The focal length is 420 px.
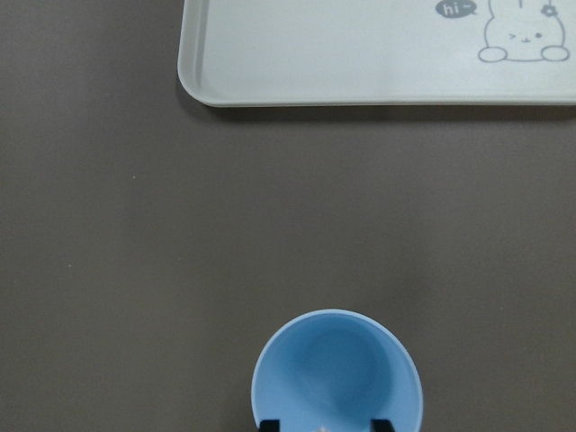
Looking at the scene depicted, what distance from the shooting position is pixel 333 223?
286 mm

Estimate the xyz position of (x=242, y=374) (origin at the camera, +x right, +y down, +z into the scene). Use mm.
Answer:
(-31, 106, 274)

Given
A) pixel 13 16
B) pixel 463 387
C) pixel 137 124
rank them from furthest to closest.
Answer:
pixel 13 16 → pixel 137 124 → pixel 463 387

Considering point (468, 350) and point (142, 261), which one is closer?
point (468, 350)

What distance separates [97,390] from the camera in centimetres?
28.5

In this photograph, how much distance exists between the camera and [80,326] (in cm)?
29.5

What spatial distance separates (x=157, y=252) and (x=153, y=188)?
0.157 feet

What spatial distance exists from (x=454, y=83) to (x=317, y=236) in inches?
5.68

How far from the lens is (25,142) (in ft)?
1.080

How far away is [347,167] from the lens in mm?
292

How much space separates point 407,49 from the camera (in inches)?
11.87

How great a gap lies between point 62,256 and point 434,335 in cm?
26.7

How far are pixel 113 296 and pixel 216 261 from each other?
7.8cm

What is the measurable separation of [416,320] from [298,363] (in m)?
0.080

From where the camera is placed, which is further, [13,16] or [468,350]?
[13,16]

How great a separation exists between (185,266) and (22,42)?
24.3 centimetres

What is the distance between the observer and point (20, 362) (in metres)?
0.296

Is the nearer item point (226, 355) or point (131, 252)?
point (226, 355)

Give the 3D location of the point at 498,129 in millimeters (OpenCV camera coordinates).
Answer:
(142, -58, 283)

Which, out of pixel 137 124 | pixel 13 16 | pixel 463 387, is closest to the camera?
pixel 463 387

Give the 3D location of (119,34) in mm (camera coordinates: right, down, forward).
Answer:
(-138, -146, 337)

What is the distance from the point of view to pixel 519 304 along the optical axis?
0.261 m

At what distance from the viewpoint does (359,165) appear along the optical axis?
29.1 centimetres
